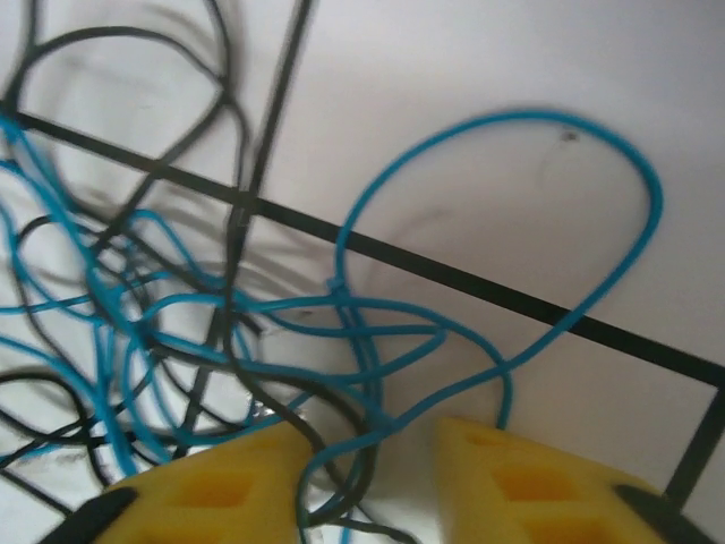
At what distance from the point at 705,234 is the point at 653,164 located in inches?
0.58

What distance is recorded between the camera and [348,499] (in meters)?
0.10

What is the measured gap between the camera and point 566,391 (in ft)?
0.28

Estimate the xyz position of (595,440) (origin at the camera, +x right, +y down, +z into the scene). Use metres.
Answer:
(0.044, 0.031, 0.085)

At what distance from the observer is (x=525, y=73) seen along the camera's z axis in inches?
3.21

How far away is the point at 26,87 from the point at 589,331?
0.14 m

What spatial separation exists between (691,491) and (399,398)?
0.06 metres

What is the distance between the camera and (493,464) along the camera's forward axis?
71 millimetres

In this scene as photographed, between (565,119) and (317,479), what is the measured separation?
9.1 cm

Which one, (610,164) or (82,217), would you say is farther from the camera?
(82,217)

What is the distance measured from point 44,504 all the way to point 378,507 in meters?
0.10

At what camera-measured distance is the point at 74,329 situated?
11.7 centimetres

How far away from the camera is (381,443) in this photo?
0.10m

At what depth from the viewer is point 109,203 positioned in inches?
4.32

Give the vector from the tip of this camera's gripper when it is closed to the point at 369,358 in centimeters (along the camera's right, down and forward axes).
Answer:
(0.0, -1.7, 0.2)

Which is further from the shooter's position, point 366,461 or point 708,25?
point 366,461

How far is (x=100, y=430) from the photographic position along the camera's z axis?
0.388ft

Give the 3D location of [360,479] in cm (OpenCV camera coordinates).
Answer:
(0.0, 4.4, 9.8)

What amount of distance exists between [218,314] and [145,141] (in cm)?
4.5

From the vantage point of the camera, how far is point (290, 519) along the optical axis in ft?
0.22

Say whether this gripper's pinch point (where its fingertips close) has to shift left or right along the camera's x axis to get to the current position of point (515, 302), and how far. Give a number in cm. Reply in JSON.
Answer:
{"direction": "right", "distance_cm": 2.8}

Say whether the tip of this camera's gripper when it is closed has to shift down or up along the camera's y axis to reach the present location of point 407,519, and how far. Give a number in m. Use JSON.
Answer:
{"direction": "down", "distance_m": 0.018}

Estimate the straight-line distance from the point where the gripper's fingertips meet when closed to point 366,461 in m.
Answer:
0.007

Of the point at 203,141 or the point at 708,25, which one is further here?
the point at 203,141

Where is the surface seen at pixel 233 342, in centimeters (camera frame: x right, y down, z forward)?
(-3.0, 1.5, 10.4)
